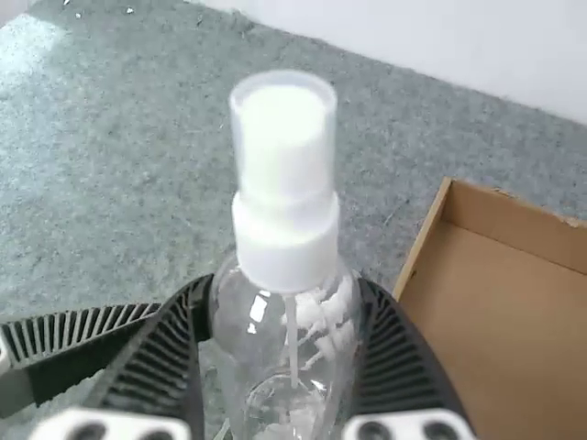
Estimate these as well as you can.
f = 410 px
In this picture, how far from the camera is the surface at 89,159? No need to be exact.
Approximately 39 cm.
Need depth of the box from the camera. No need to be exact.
Approximately 30 cm.
